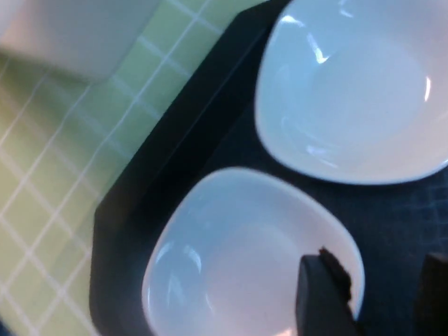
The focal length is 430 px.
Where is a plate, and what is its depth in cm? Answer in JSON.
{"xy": [244, 251], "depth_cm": 28.5}
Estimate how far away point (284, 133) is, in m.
0.283
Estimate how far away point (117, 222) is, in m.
0.301
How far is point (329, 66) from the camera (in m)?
0.284
